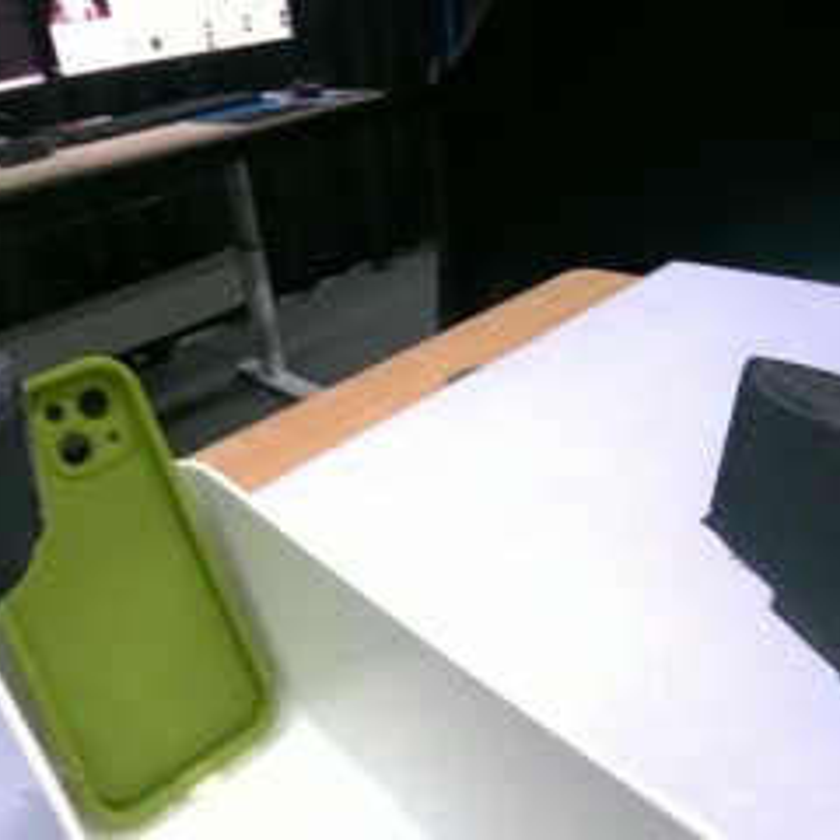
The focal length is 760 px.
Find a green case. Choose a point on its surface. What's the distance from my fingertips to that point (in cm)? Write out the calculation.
Where the fingertips would meet: at (390, 464), depth ≈ 11.2 cm
Green case: at (134, 649), depth ≈ 26.8 cm
Forward = object depth − fingertip depth = 26.8 − 11.2 = 15.6 cm
Right of the fingertips ≈ -7.5 cm
Down from the fingertips ≈ 7.5 cm
Distance = √(forward² + right² + down²) = √(15.6² + (-7.5)² + 7.5²) = 18.9 cm
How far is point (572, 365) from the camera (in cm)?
52.4
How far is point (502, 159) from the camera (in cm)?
152.7
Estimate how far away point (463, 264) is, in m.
1.627
